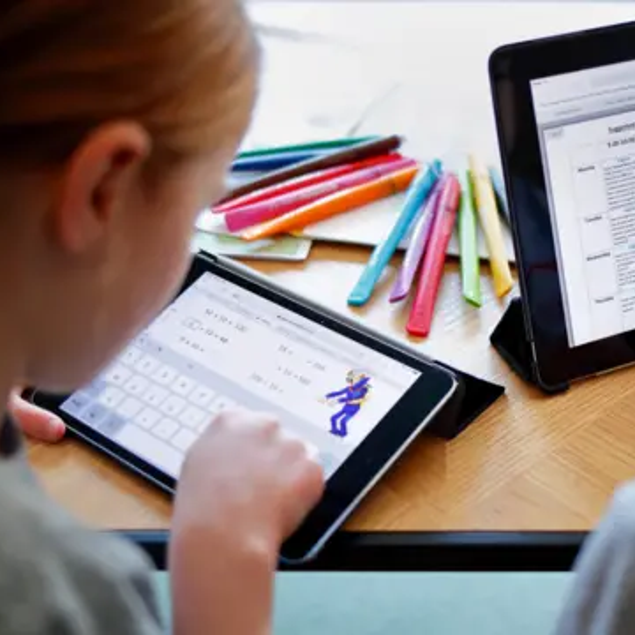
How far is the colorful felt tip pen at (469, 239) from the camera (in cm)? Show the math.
Edges: (464, 171), (475, 306)
Real size parallel to the image plane: about 9.7 cm
Size in the image = sqrt((475 - 464)^2 + (306 - 171)^2) = 135 px
Focal length: about 1170 px
Distance from the camera = focal length * real size / size in the image = 1170 * 9.7 / 135 = 84.1 cm
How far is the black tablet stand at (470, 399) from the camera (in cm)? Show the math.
Edges: (433, 360), (505, 389)
Real size parallel to the image plane: about 4.8 cm
Size in the image = sqrt((505 - 433)^2 + (389 - 360)^2) = 78 px
Distance from the camera = focal length * real size / size in the image = 1170 * 4.8 / 78 = 72.0 cm
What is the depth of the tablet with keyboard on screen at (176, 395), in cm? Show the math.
Edges: (28, 392), (309, 561)
Real size parallel to the image plane: about 20.3 cm
Size in the image = sqrt((309 - 28)^2 + (561 - 392)^2) = 328 px
Distance from the camera = focal length * real size / size in the image = 1170 * 20.3 / 328 = 72.4 cm
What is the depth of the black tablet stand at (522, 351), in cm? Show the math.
Edges: (510, 301), (561, 392)
Real size parallel to the image plane: about 6.9 cm
Size in the image = sqrt((561 - 510)^2 + (392 - 301)^2) = 104 px
Distance from the camera = focal length * real size / size in the image = 1170 * 6.9 / 104 = 77.6 cm
